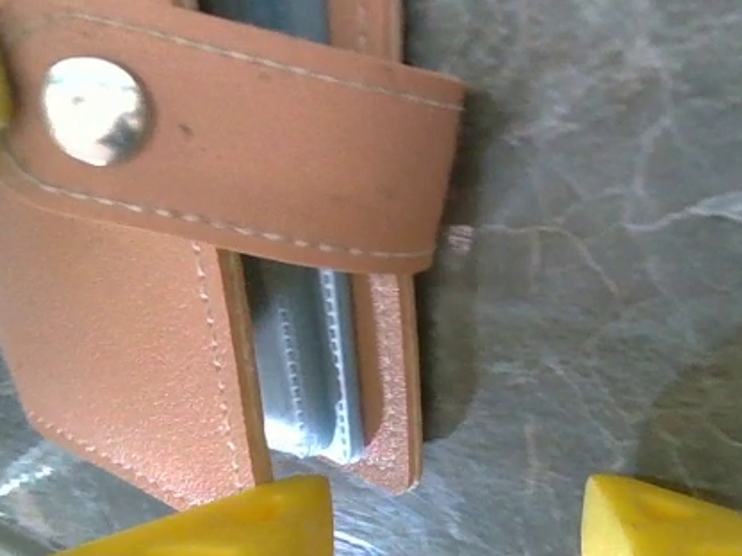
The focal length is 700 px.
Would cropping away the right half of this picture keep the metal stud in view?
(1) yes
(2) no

1

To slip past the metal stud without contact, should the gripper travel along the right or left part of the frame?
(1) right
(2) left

1

